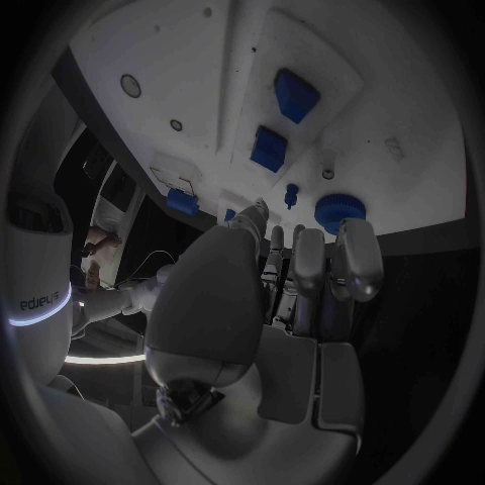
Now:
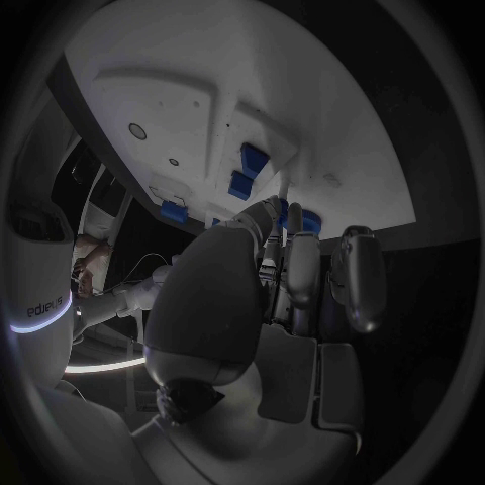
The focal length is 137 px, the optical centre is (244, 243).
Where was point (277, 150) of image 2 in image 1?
[333, 82]
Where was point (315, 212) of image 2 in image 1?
[359, 198]
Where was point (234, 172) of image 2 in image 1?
[261, 129]
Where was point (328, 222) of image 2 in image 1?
[374, 214]
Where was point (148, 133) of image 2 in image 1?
[142, 86]
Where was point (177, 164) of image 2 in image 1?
[180, 128]
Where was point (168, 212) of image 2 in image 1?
[175, 203]
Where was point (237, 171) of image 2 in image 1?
[265, 126]
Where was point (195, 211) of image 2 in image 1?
[205, 202]
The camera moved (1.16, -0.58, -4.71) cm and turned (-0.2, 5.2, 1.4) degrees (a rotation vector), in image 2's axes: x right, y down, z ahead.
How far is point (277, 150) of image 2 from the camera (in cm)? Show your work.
Same point in image 1: (333, 82)
Lens distortion: too large to triangulate
Estimated depth ≈ 8.9 cm
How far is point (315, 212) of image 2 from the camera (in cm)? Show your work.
Same point in image 1: (359, 198)
Lens distortion: too large to triangulate
Estimated depth ≈ 15.5 cm
